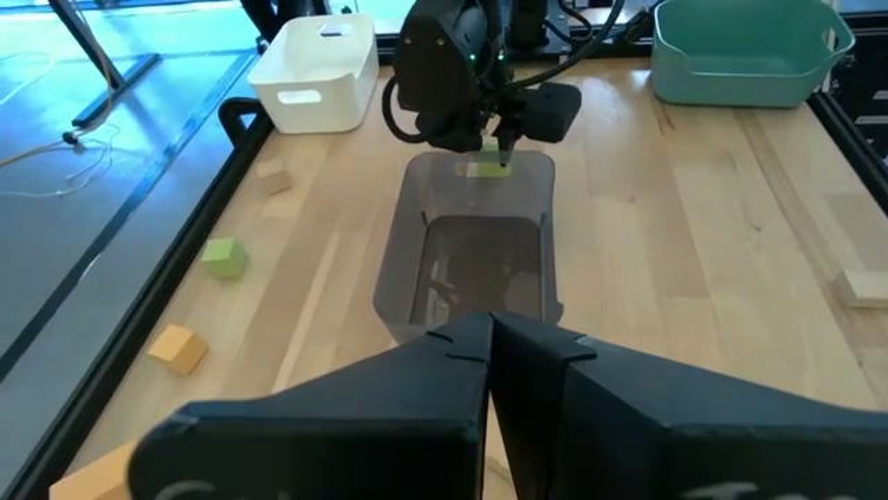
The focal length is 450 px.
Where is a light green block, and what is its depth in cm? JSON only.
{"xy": [224, 257], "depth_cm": 45.6}
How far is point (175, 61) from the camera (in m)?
2.895
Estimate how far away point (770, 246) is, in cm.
43.1
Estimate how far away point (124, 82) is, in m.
2.730
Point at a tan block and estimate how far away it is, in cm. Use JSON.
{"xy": [275, 181], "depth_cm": 54.7}
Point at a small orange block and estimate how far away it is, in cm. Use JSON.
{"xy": [181, 347], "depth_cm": 39.1}
